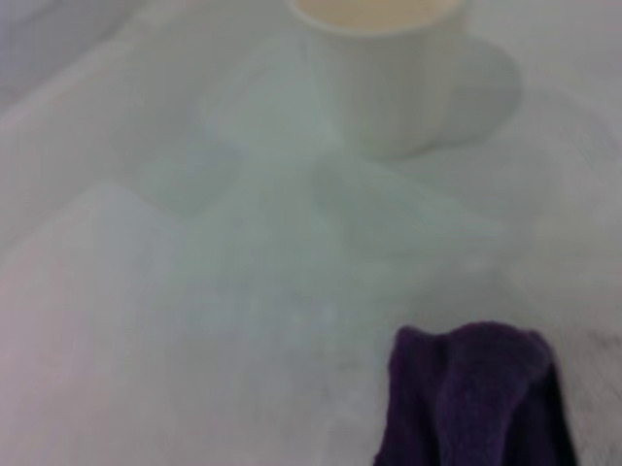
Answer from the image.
The camera's distance to pixel (32, 25) comes out to 14.9 in.
Along the camera's viewing axis, pixel (197, 91) is 12.9 in out.
Looking at pixel (200, 425) and pixel (570, 81), the camera sits closer to pixel (200, 425).
The depth of pixel (75, 137) is 12.7 in.
From the lens, pixel (74, 303) is about 10.5 in away.
The distance from the camera to pixel (296, 416) is 8.8 in.
distance from pixel (570, 81) to pixel (32, 25) is roughly 12.8 in
